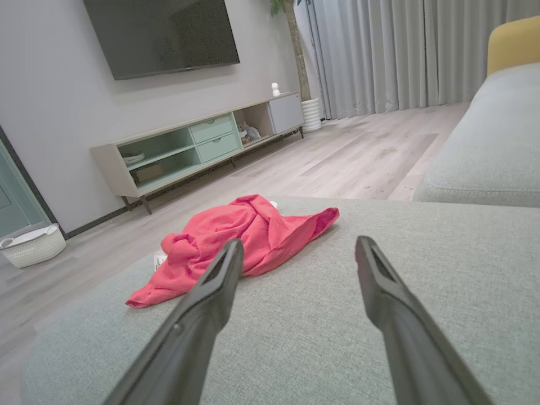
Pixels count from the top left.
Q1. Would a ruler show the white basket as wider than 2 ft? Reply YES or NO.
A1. NO

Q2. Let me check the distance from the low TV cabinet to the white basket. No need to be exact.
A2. 4 ft

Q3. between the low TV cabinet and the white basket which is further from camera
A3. the low TV cabinet

